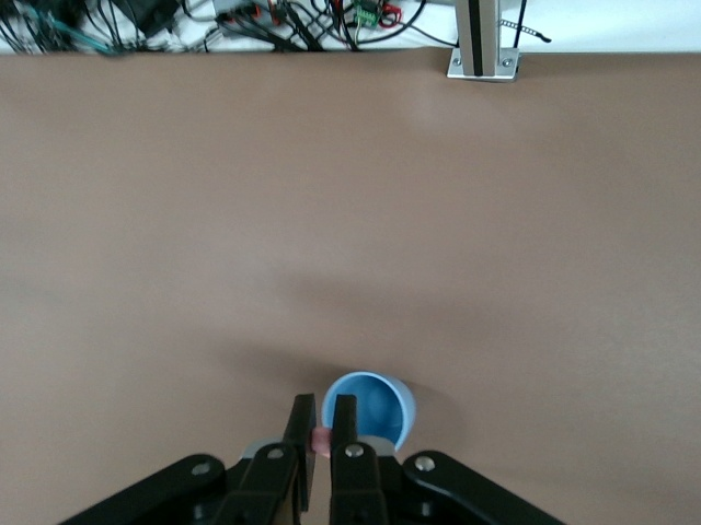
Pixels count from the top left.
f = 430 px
Need depth of the spot at (482,263) from the camera. Answer in a sentence.
In camera coordinates, the spot at (482,263) has a depth of 0.464 meters.
What is the depth value of the spot at (420,458)? Answer in a sentence.
The camera is separated from the spot at (420,458) by 0.111 meters.
the depth at the spot at (169,43)? Answer in a sentence.
As far as I can tell, the spot at (169,43) is 0.688 meters from the camera.
what is distance between the spot at (250,485) and the spot at (420,458)
Answer in a sentence.
Measured point to point, the spot at (250,485) and the spot at (420,458) are 0.043 meters apart.
What is the direct line distance between the spot at (678,114) and the spot at (482,263)? Answer in a sentence.
The distance of the spot at (678,114) from the spot at (482,263) is about 0.250 meters.
